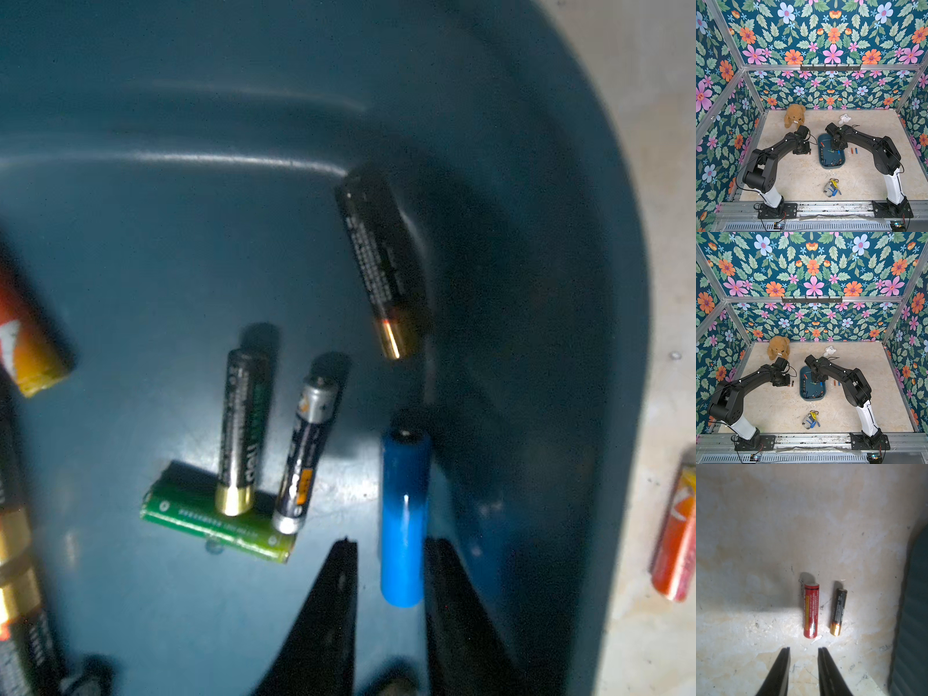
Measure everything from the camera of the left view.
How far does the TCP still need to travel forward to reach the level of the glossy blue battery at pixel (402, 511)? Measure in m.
0.016m
